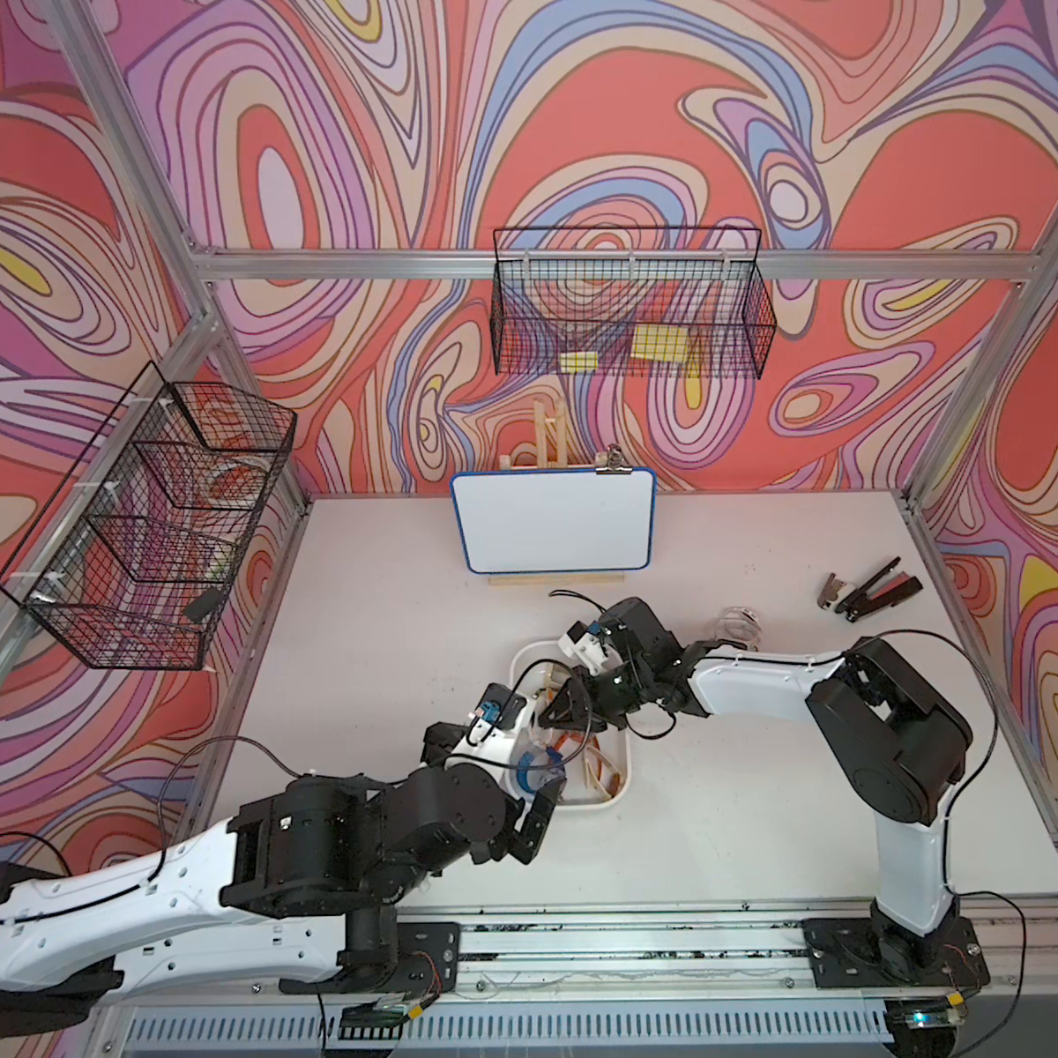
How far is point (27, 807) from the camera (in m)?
0.661
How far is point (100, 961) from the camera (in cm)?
44.4
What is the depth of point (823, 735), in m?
0.536
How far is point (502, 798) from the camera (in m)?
0.480
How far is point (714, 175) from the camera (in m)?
0.851
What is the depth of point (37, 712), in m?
0.672
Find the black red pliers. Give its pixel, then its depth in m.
(854, 601), 1.045 m
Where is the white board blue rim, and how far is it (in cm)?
(508, 522), 98.8 cm
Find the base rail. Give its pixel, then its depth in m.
(722, 982), 0.742 m
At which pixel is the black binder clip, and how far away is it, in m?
(614, 465), 0.908 m
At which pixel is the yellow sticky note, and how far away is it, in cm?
(668, 343), 91.3 cm
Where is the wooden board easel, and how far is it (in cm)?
(547, 436), 90.6 cm
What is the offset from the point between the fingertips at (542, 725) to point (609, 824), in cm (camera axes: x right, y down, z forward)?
8.9, 12.3, -3.0
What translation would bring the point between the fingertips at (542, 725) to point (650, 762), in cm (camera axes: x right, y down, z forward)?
15.0, 6.2, 3.8
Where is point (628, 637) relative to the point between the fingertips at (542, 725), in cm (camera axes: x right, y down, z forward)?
10.7, -13.5, -12.2
